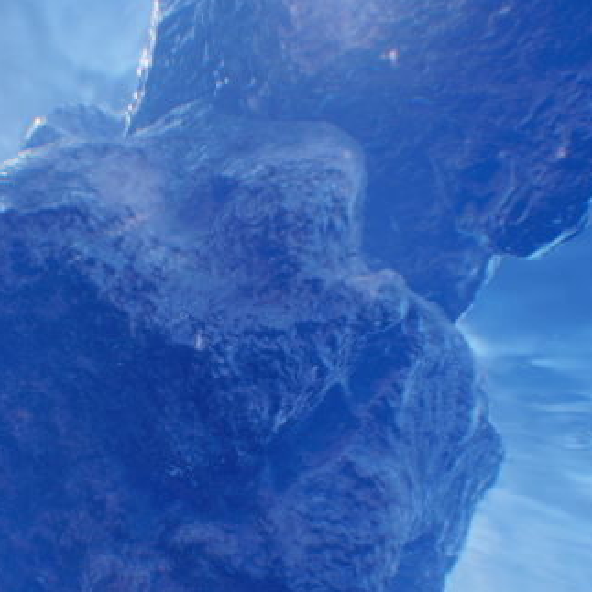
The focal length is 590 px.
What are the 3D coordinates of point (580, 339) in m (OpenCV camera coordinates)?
(5.64, 1.04, 13.16)

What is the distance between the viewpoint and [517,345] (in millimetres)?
14143

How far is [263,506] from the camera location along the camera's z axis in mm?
6608

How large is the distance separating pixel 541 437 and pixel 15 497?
14.0m

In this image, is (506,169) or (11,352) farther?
(506,169)

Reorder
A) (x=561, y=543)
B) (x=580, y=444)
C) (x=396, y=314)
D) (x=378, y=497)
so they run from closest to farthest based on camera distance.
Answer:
(x=378, y=497) → (x=396, y=314) → (x=580, y=444) → (x=561, y=543)

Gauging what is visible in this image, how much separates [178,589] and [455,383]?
5.24 meters

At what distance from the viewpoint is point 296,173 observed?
793 cm

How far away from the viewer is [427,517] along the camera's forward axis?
932 cm

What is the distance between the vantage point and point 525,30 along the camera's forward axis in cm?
743

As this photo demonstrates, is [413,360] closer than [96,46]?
Yes

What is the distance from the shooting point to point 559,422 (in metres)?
15.5

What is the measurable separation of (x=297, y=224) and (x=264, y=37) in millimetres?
2355

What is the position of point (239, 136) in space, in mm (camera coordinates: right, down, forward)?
(-849, -2122, 8498)

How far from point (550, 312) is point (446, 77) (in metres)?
6.73

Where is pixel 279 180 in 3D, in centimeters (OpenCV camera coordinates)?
(-27, -141, 789)

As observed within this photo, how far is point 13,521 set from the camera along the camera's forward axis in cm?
662

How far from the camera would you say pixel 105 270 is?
266 inches

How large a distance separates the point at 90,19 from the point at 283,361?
951cm

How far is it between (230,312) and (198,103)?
11.3ft

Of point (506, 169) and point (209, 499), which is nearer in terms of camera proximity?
point (209, 499)

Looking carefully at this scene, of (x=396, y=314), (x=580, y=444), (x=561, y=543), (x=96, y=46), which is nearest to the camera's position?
(x=396, y=314)

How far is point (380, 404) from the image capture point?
26.2 feet
